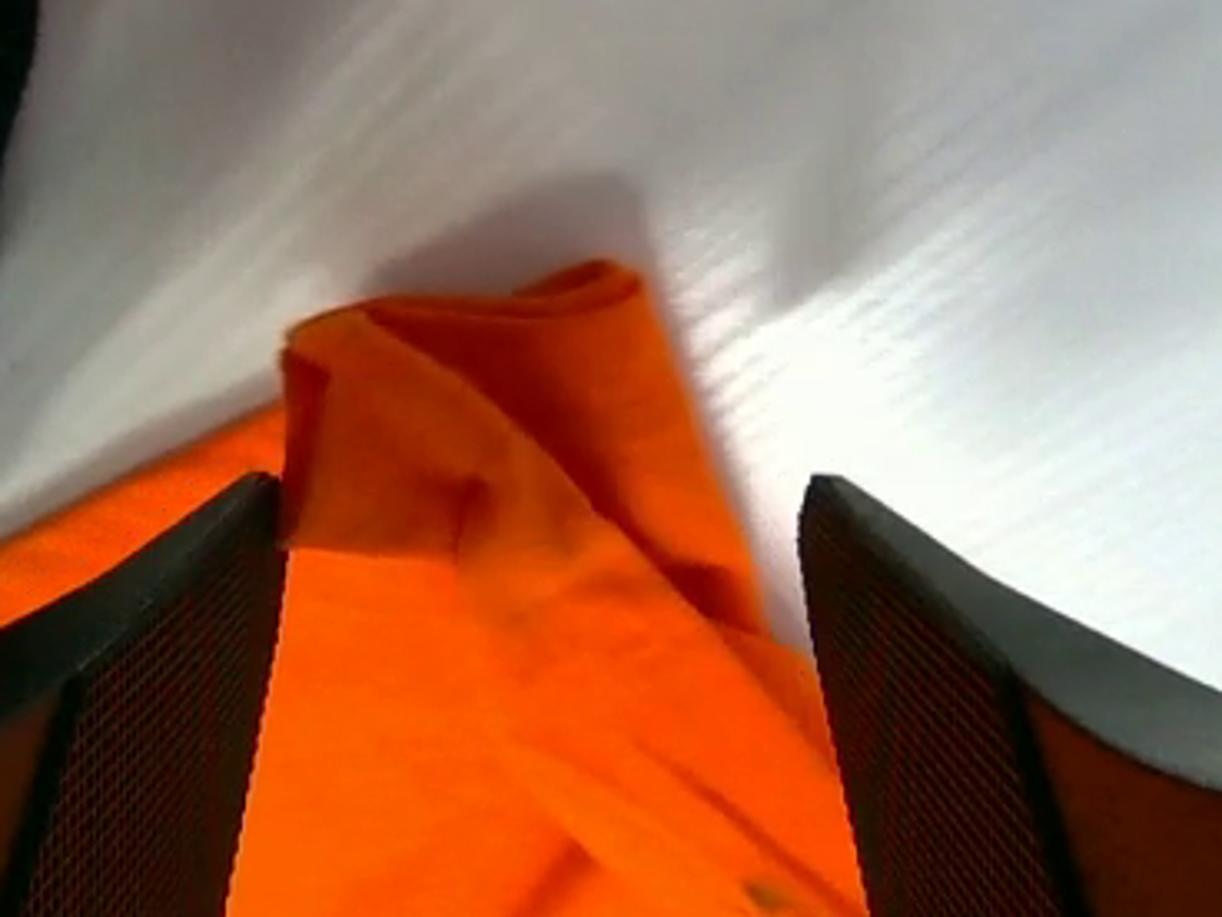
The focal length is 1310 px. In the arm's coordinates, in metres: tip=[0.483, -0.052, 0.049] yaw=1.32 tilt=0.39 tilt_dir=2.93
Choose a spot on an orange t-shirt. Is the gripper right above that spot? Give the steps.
Orange t-shirt: at (546, 908)
Where the gripper would land: (539, 484)
Error right in the picture ≈ 0.000 m
Error up in the picture ≈ -0.103 m
Picture right, in the arm's axes = (cos(yaw), sin(yaw)) = (cos(1.32), sin(1.32)) = (0.248, 0.969)
Picture up, in the arm's axes = (-sin(yaw), cos(yaw)) = (-0.969, 0.248)
Move = error right · picture right + error up · picture up = 0.000 · (0.248, 0.969) + (-0.103) · (-0.969, 0.248) = (0.100, -0.026) m
New position = tip + move = (0.483, -0.052) + (0.100, -0.026) = (0.583, -0.078) m
Distance to move = √(0.100² + (-0.026)²) = 0.103 m
Lined up (within 0.02 m)? 0.103 ≥ 0.02, so no
